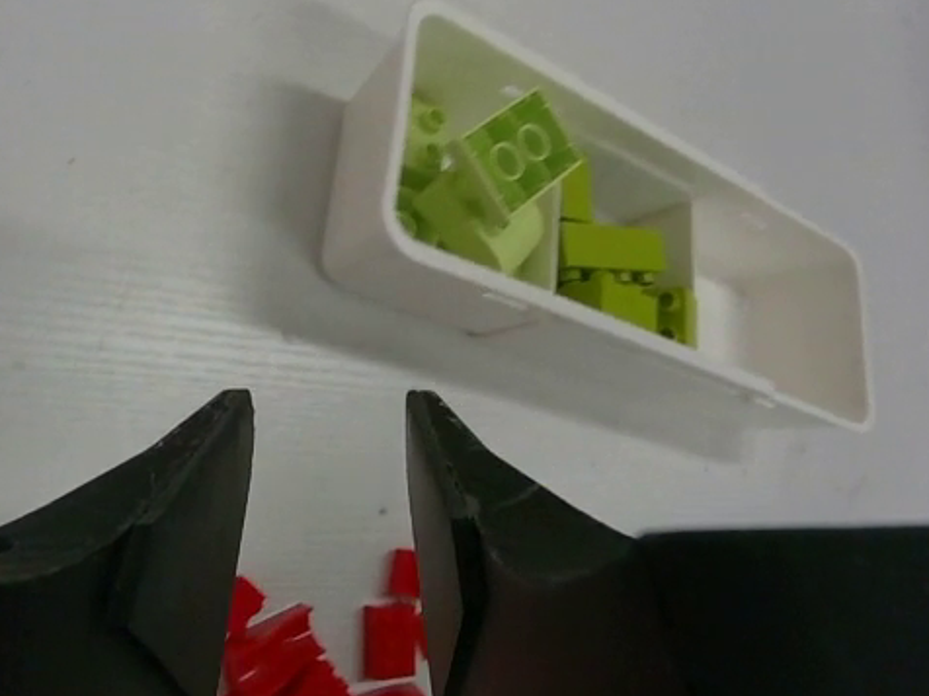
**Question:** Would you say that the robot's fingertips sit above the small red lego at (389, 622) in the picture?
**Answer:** Yes.

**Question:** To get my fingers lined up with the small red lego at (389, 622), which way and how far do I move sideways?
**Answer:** 1.3 cm right, more or less.

